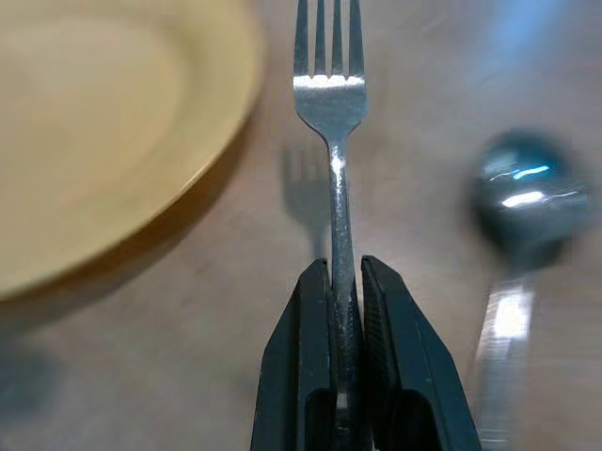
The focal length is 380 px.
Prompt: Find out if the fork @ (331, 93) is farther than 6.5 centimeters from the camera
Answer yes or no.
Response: Yes

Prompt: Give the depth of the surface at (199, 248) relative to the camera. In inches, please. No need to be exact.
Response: 5 inches, roughly.

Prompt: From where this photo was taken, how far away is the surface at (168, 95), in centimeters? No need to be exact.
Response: 16 centimeters.

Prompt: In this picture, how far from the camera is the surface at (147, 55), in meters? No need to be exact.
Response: Around 0.18 meters.

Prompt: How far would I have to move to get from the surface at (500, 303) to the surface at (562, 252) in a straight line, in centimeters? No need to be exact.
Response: About 3 centimeters, straight-line.

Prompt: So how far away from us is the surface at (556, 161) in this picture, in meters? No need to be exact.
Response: Somewhere near 0.14 meters.

